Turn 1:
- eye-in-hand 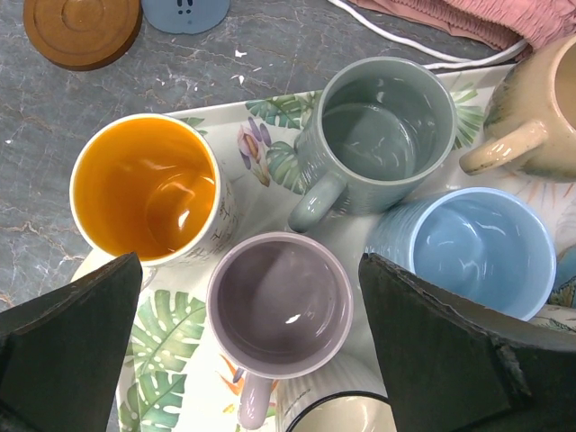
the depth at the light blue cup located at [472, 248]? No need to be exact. 33 cm
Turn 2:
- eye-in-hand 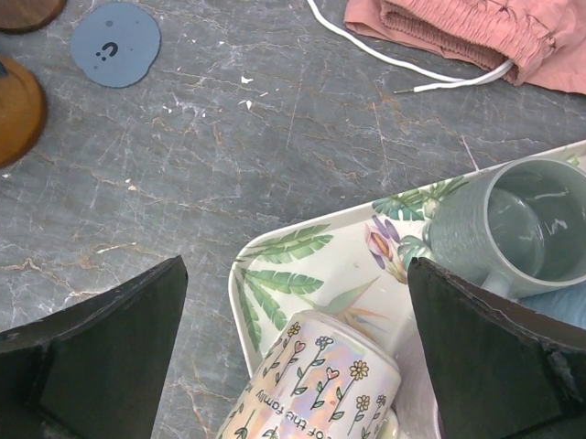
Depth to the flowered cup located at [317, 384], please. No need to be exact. 23 cm
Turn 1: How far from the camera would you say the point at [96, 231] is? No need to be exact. 22 cm
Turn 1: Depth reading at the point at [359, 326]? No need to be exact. 33 cm
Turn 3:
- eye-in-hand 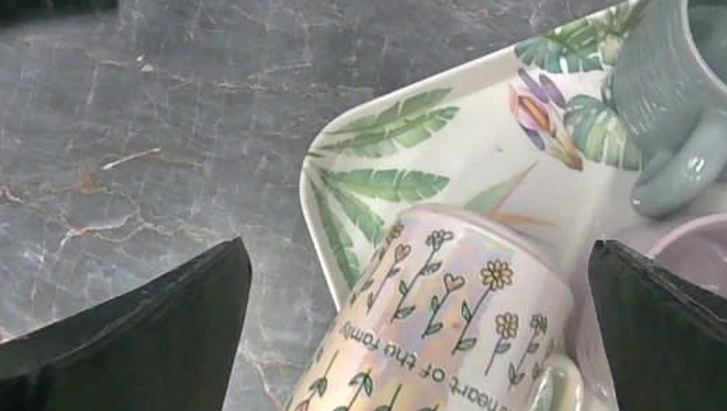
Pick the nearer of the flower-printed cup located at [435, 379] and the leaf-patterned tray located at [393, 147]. the flower-printed cup
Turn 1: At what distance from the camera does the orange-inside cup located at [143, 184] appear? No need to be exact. 29 cm
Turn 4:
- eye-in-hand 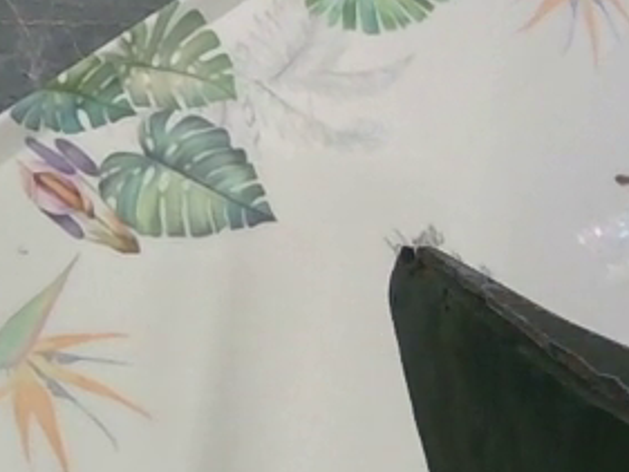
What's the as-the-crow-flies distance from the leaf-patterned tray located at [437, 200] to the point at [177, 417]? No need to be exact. 14 cm
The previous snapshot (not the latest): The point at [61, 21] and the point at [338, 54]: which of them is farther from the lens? the point at [338, 54]
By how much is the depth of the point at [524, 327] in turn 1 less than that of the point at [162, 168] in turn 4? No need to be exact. 30 cm
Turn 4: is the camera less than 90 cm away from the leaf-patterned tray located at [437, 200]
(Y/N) Y
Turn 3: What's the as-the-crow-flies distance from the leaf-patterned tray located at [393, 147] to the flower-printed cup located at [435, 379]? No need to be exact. 15 cm
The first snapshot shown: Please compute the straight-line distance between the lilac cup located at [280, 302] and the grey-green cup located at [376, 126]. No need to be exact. 17 cm
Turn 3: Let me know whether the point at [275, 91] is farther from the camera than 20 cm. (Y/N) Y
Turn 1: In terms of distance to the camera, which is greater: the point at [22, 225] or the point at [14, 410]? the point at [22, 225]
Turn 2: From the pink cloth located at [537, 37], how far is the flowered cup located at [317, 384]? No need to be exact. 34 cm
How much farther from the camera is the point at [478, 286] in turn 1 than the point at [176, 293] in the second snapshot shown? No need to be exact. 18 cm
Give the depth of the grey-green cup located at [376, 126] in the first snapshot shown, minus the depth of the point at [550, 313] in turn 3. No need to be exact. 11 cm
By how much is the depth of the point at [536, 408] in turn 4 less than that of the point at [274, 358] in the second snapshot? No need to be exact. 15 cm
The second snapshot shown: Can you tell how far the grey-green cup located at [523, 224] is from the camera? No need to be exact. 33 cm
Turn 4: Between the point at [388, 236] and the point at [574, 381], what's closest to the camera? the point at [574, 381]
